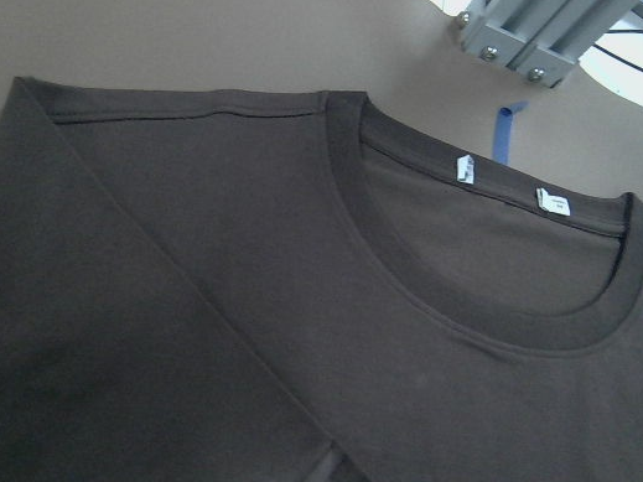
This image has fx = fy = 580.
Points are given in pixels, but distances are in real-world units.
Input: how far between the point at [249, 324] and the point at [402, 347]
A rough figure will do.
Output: Approximately 0.07m.
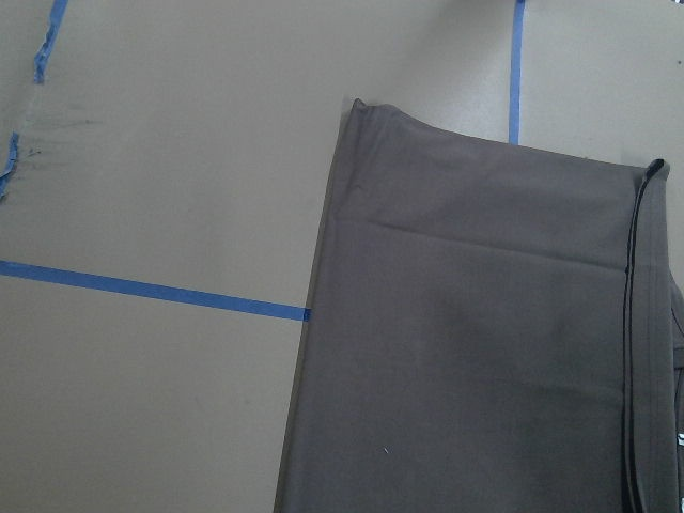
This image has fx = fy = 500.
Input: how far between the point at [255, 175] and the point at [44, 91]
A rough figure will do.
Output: Approximately 0.17m.
